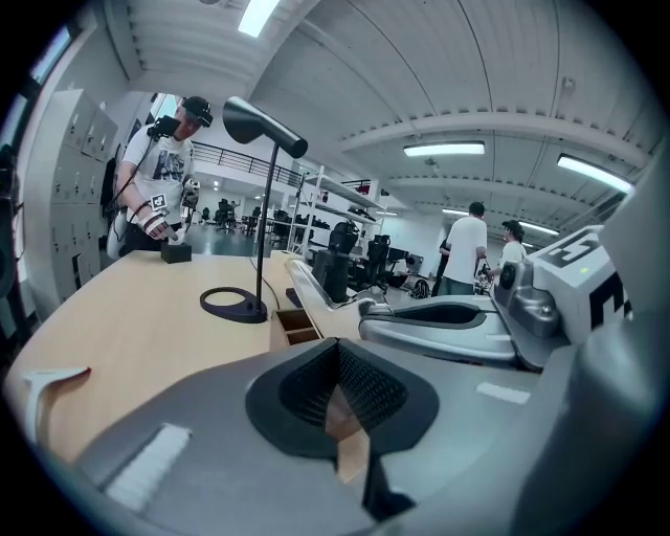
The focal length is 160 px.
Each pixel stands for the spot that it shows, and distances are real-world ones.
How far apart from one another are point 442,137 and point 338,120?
6859 mm

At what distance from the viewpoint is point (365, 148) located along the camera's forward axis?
10.783 meters

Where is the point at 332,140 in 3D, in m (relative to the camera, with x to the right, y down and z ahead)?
(-0.655, -10.311, 10.947)

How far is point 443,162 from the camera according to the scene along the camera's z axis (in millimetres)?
9921

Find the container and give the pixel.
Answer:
(293,325)

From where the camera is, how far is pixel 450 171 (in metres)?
10.658

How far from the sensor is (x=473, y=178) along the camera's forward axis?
10.245m

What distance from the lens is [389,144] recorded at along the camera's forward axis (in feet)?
31.833

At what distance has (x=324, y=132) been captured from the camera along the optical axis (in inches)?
390.16

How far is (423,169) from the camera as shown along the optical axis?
11728 millimetres

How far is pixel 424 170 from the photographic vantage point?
11.846m

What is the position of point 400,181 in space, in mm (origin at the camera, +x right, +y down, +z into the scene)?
(6193, -8769, 14612)

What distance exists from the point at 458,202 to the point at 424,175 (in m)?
6.220
